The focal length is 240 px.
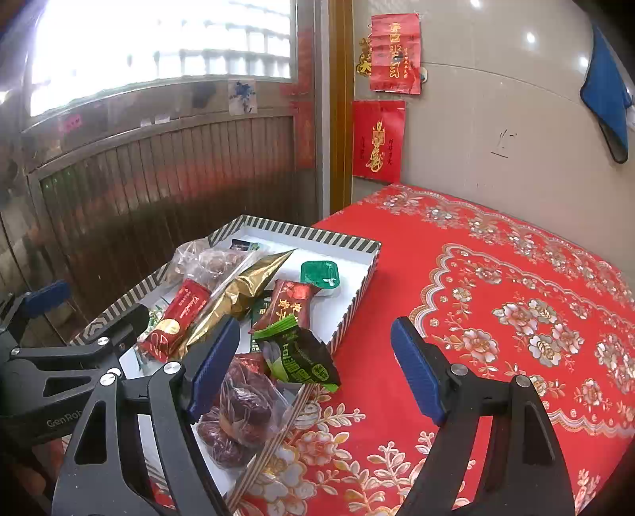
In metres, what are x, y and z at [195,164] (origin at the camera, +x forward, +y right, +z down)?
(0.417, -0.235, -0.188)

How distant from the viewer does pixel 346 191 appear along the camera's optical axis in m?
0.803

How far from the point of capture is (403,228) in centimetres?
42.0

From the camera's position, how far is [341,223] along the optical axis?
1.430ft

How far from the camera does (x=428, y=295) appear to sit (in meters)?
0.271

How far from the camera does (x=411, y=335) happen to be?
9.5 cm

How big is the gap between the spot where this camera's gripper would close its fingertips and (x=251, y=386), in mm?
55

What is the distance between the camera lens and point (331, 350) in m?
0.188

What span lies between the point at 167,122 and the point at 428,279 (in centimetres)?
49.3

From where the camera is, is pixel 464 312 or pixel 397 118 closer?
pixel 464 312

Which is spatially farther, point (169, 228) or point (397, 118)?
point (397, 118)

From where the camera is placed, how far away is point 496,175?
19.65 inches

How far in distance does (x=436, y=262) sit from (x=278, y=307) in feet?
0.799

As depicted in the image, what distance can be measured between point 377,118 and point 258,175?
15.84 inches

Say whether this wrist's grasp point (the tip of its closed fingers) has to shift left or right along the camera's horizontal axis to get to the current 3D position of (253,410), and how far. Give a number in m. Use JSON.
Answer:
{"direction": "left", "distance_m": 0.034}

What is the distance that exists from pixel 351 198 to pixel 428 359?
2.633ft

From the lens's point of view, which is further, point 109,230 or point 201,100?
point 201,100

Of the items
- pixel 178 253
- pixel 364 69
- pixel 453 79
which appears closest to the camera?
pixel 178 253

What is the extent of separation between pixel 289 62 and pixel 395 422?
729mm

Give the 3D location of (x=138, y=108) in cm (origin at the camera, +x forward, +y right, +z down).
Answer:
(27.1, -29.6, -25.5)

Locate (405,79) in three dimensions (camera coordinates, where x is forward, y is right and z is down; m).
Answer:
(0.519, 0.257, -0.509)

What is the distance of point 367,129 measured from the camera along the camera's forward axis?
0.676 m

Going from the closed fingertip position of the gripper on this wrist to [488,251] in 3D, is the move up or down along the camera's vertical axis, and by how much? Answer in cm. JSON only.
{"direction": "up", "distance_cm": 5.1}

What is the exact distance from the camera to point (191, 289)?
21.7 cm

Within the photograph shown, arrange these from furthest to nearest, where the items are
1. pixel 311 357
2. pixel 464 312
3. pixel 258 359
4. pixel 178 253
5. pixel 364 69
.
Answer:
1. pixel 364 69
2. pixel 178 253
3. pixel 464 312
4. pixel 258 359
5. pixel 311 357

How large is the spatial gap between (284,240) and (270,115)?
35.6 centimetres

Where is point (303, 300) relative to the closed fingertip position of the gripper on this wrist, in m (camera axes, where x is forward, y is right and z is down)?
(0.095, -0.012, 0.001)
